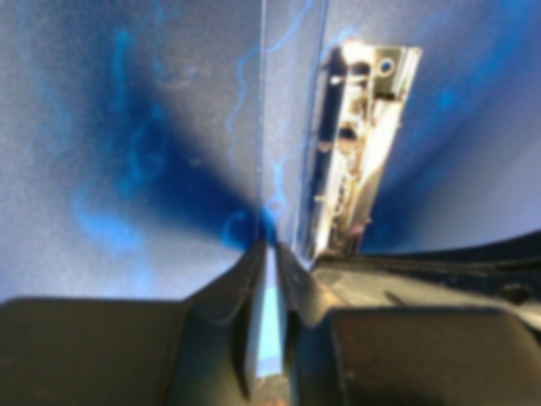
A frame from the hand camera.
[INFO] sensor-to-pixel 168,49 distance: 3.6 in
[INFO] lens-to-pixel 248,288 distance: 3.5 in
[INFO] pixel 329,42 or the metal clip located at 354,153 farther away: the metal clip located at 354,153
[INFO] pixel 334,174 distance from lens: 5.2 in
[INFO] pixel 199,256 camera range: 5.6 in
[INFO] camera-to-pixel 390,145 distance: 5.2 in
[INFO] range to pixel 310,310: 2.8 in
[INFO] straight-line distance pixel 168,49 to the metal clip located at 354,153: 3.0 in
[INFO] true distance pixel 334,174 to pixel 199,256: 2.6 in
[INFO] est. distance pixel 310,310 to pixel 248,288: 0.9 in
